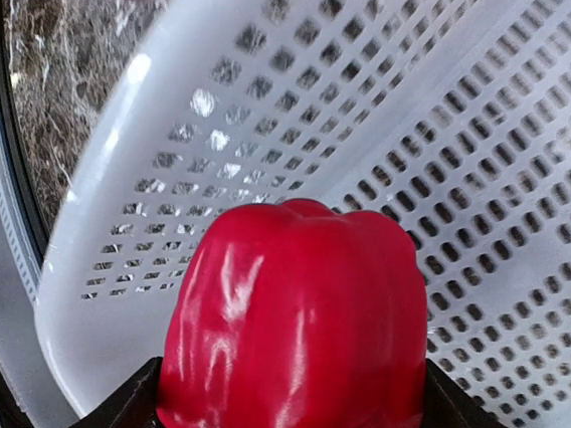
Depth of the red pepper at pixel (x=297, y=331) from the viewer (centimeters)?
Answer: Roughly 6.5 cm
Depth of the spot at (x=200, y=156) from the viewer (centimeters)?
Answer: Roughly 10.0 cm
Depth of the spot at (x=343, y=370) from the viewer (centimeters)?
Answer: Roughly 6.4 cm
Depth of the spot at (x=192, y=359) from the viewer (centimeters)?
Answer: Roughly 7.4 cm
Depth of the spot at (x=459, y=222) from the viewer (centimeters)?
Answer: Roughly 14.0 cm
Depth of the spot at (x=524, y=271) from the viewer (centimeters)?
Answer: Roughly 13.1 cm
